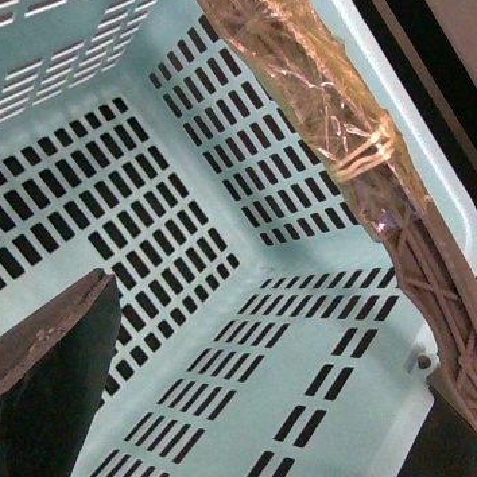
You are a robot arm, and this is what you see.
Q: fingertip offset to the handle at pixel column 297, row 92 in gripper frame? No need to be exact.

1 cm left, 3 cm up and 2 cm forward

